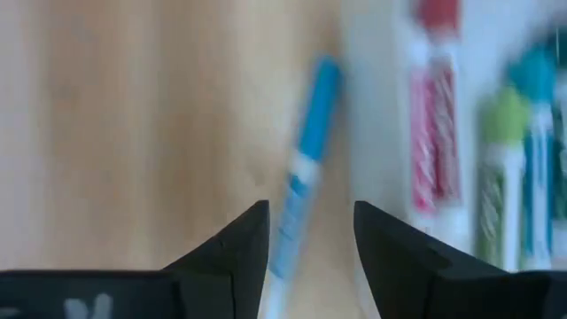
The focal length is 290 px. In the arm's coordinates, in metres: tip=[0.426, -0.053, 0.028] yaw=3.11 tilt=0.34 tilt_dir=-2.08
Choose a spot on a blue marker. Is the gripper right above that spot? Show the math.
Blue marker: at (532, 73)
Going straight down, the gripper lands at: (294, 194)
Offset right in the picture ≈ 0.094 m
Offset up in the picture ≈ 0.054 m
Picture right, in the arm's axes = (cos(yaw), sin(yaw)) = (cos(3.11), sin(3.11)) = (-1.000, 0.032)
Picture up, in the arm's axes = (-sin(yaw), cos(yaw)) = (-0.032, -1.000)
Move = offset right * picture right + offset up * picture up = 0.094 * (-1.000, 0.032) + 0.054 * (-0.032, -1.000) = (-0.096, -0.051) m
Target = tip + move = (0.426, -0.053) + (-0.096, -0.051) = (0.330, -0.104) m
Distance to move = sqrt((-0.096)^2 + (-0.051)^2) = 0.109 m
Lined up (within 0.02 m)? 0.109 >= 0.02, so no
